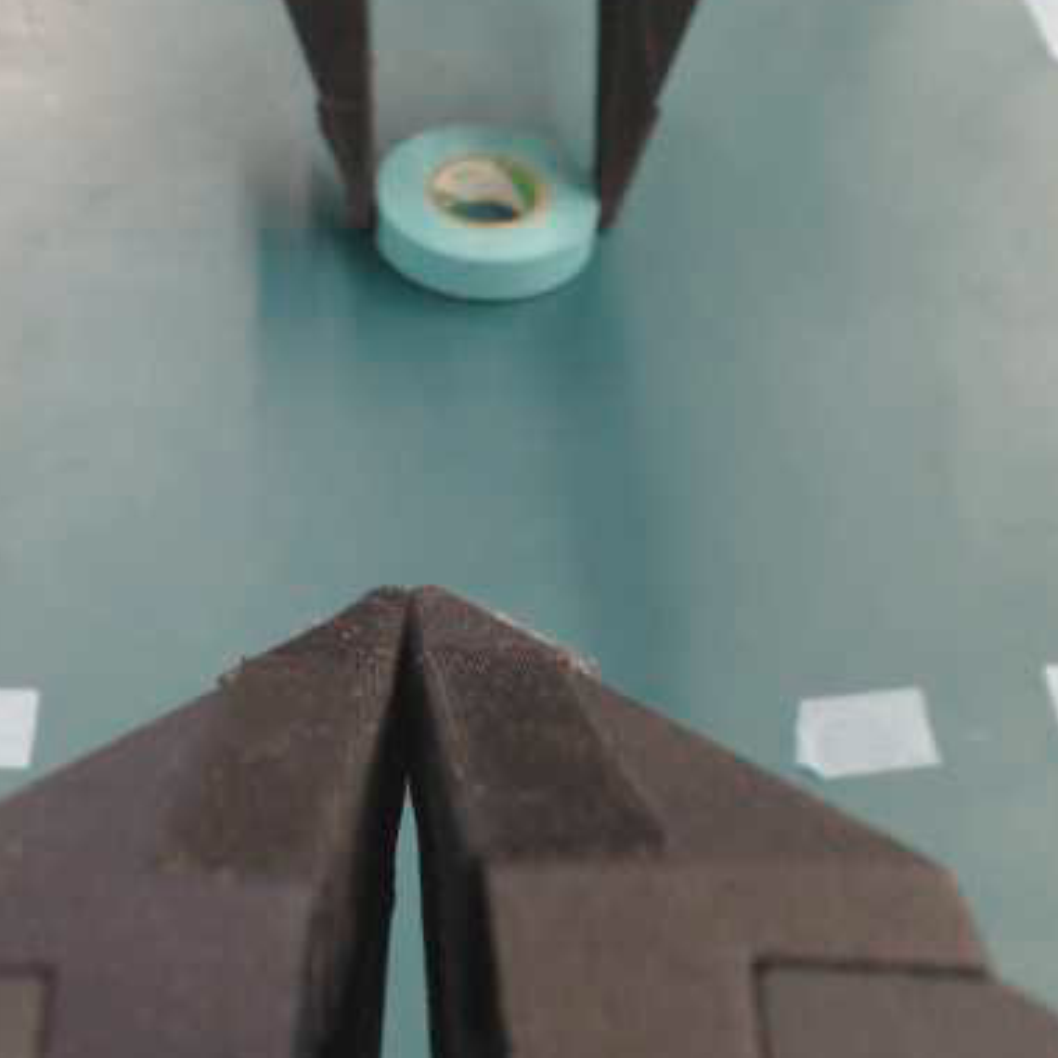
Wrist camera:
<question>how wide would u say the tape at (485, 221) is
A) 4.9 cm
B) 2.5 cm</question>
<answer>A</answer>
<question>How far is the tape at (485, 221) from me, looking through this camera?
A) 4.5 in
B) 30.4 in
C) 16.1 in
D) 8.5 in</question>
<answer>C</answer>
